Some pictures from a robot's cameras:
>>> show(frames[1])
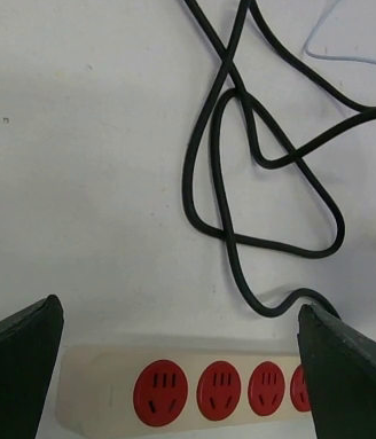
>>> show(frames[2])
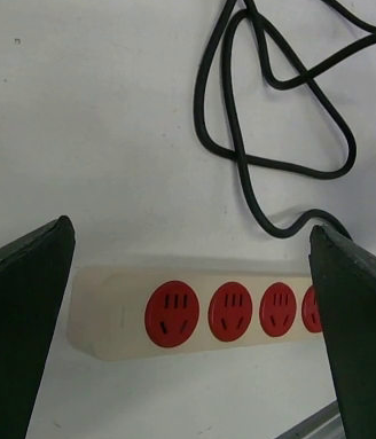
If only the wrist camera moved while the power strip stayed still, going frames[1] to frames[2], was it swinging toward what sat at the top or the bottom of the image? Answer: The bottom.
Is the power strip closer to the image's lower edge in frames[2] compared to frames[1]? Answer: No.
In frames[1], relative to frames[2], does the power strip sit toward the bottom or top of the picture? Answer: Bottom.
